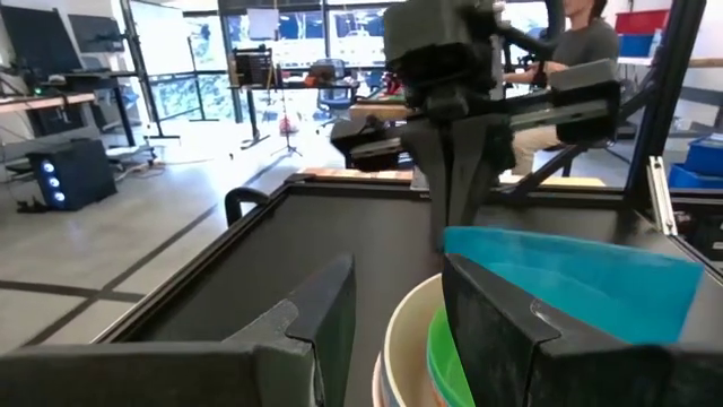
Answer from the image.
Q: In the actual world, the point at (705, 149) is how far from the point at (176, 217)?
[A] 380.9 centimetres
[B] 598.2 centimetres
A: A
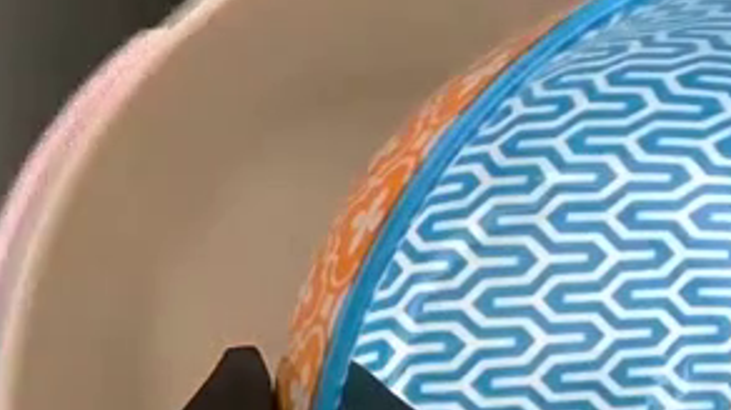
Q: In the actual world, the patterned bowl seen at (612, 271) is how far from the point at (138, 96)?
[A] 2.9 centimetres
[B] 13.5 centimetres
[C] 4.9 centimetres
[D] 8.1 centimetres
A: D
